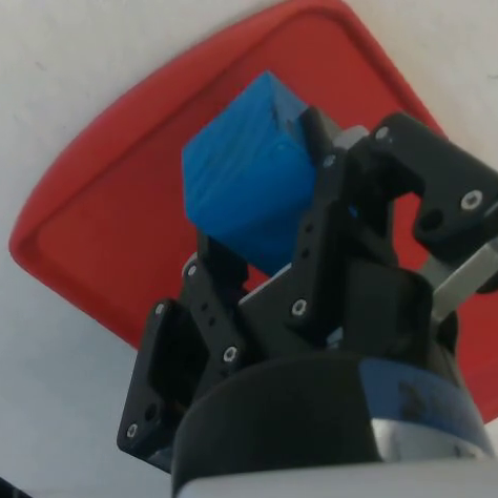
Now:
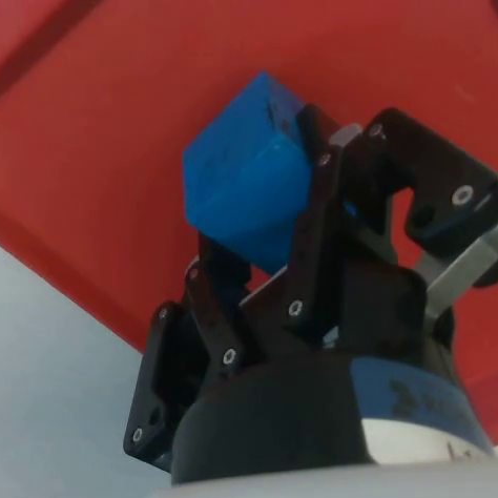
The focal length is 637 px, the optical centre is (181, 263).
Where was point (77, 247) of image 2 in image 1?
[125, 297]
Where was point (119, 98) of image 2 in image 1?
[159, 199]
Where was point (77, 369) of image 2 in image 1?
[122, 384]
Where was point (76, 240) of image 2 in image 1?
[124, 292]
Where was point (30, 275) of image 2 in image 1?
[89, 317]
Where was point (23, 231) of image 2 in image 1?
[86, 288]
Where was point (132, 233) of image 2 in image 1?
[167, 287]
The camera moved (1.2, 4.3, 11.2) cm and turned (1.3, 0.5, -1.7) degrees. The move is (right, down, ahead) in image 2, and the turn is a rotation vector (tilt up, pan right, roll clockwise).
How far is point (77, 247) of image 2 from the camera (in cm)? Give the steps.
Same point in image 1: (125, 297)
Lens distortion: small
With the camera's turn undone = (125, 297) rotated by (-1.3, -0.5, 1.7) degrees = (118, 310)
Parallax in y = 310 − 247 = 63 px
Pixels from centre = 310 − 263 = 47 px
Depth = (focal length × move down − pixels from centre × move ahead) / parallax = (637 × 4.3 − 47 × 11.2) / 63 = (2739.1 − 526.4) / 63 = 2212.7 / 63 = 35.1 cm
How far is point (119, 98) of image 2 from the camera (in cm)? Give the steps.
Same point in image 1: (159, 199)
Lens distortion: small
With the camera's turn undone = (159, 199) rotated by (-1.3, -0.5, 1.7) degrees = (155, 213)
Parallax in y = 213 − 98 = 115 px
Pixels from centre = 213 − 263 = -50 px
Depth = (focal length × move down − pixels from centre × move ahead) / parallax = (637 × 4.3 − (-50) × 11.2) / 115 = (2739.1 − (-560)) / 115 = 3299.1 / 115 = 28.7 cm
